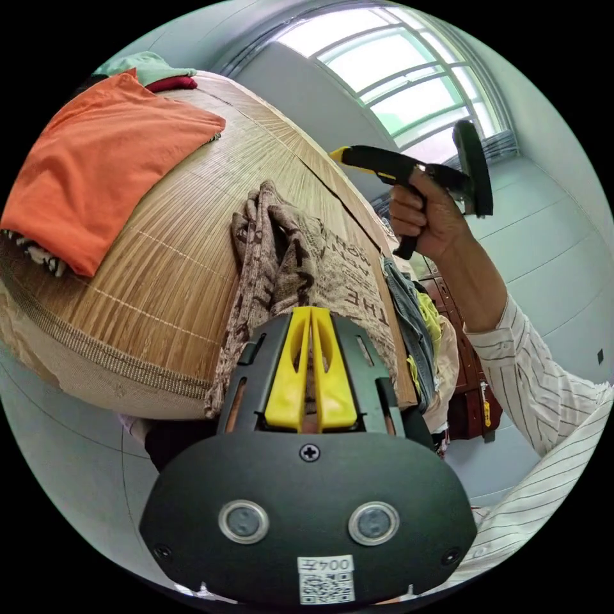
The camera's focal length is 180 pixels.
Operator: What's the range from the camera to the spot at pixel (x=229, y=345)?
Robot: ~15.6 cm
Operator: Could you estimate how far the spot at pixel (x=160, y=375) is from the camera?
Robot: ~12.0 cm
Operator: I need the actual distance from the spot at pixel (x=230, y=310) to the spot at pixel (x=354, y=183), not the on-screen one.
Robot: ~285.7 cm
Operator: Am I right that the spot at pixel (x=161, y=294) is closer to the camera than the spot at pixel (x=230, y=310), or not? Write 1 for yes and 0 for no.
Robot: 1
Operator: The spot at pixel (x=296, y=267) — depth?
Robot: ~22.0 cm
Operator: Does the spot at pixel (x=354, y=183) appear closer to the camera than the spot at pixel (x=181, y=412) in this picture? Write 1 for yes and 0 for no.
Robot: 0
